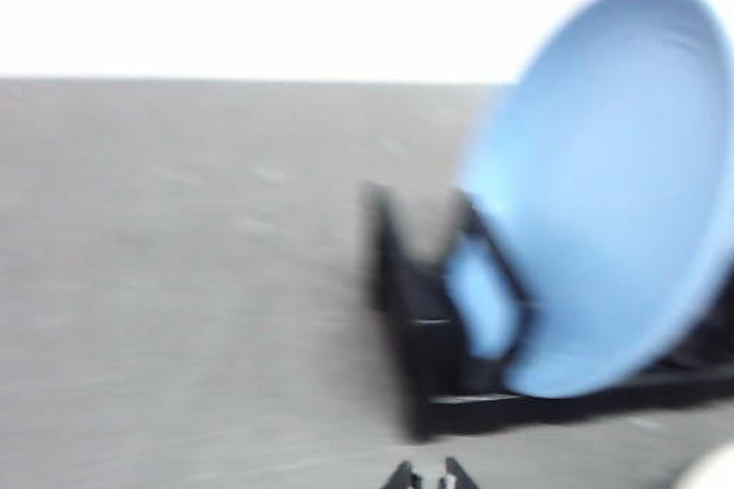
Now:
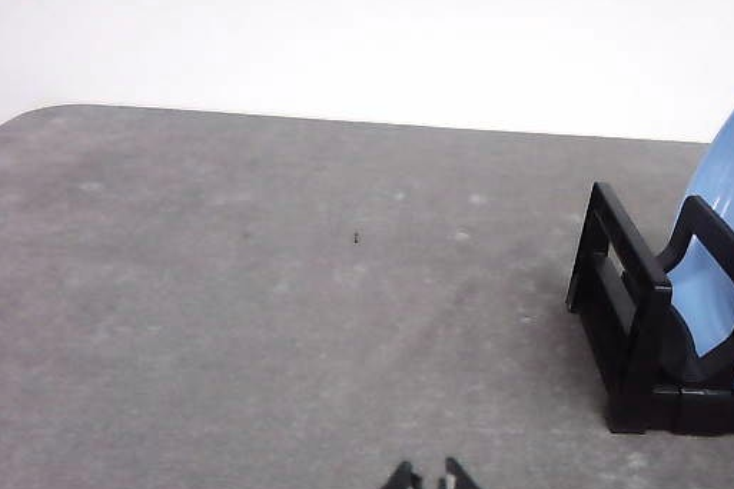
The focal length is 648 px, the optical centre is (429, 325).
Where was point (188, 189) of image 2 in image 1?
out of view
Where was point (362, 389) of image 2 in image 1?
[153, 440]
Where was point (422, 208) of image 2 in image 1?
[211, 191]
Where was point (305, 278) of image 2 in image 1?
[77, 303]
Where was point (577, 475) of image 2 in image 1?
out of view
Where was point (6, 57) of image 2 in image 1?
out of view
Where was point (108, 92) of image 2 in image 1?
out of view
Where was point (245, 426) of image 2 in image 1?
out of view
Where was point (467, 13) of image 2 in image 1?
out of view
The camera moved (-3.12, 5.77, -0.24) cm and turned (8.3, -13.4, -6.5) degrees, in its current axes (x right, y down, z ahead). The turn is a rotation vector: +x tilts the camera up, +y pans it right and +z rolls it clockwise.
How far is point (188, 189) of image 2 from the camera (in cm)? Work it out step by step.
In image 1: out of view, so can't triangulate
Depth ~ 52.5 cm
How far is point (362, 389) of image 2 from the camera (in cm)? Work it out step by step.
In image 1: (153, 440)
Lens distortion: small
With the camera's turn undone = (153, 440) rotated by (-8.3, 13.4, 6.5) degrees = (297, 505)
Shift in y = 505 - 389 = 116 px
Pixels from centre = 505 - 325 = 180 px
Depth = (focal length * move down - pixels from centre * move ahead) / shift = (648 * 5.77 - 180 * (-0.24)) / 116 = (3738.96 - (-43.2)) / 116 = 3782.16 / 116 = 32.6 cm
